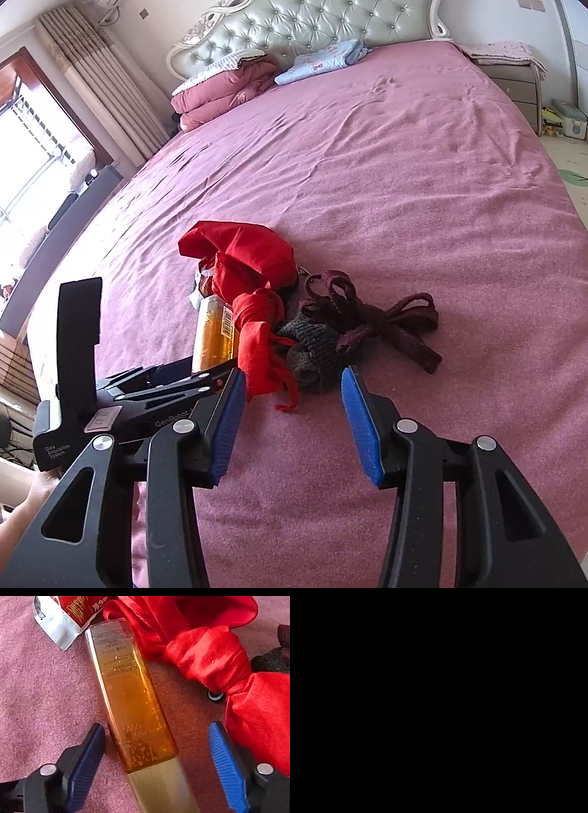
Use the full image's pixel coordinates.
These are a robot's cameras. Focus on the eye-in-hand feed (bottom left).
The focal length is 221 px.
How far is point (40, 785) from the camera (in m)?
0.063
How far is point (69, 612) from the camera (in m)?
0.130
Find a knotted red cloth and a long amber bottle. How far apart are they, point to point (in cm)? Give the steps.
Knotted red cloth: pixel (192, 633), depth ≈ 12.2 cm
Long amber bottle: pixel (135, 704), depth ≈ 10.8 cm
Difference across the image ≈ 4.9 cm
Depth difference = 12.2 − 10.8 = 1.4 cm
Straight-line distance = √(difference across the image² + depth difference²) = √(4.9² + 1.4²) = 5.1 cm
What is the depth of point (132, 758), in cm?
9.7
